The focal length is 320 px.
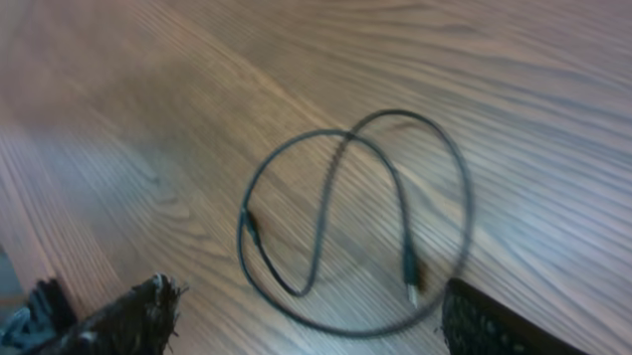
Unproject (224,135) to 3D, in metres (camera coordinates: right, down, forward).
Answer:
(-0.094, -0.043, 0.331)

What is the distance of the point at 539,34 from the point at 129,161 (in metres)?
0.42

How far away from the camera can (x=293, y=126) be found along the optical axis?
0.30 m

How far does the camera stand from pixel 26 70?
52.0 centimetres

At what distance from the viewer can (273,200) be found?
0.30 m

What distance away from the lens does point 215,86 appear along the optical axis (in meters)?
0.35

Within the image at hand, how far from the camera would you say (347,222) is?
0.27 meters

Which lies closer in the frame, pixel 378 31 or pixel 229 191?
pixel 378 31

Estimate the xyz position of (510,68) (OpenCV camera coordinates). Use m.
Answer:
(0.141, -0.080, 0.233)

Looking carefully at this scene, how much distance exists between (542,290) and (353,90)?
20.1 cm

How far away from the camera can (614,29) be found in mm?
212

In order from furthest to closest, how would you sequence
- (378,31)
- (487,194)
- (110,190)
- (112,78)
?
(112,78), (110,190), (378,31), (487,194)

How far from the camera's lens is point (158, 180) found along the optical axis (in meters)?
0.36

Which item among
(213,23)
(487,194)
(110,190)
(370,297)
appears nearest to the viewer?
(487,194)

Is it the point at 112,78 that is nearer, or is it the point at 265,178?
the point at 265,178

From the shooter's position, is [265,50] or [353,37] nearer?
[353,37]

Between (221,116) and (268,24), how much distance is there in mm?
106

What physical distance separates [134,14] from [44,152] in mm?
243

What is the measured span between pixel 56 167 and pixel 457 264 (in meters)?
0.52

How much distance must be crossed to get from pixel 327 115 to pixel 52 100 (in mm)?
451

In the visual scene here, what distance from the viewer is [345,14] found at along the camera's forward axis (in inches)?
11.55

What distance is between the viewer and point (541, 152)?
0.22 meters

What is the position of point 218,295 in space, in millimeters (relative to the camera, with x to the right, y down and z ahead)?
(-93, 113, 307)
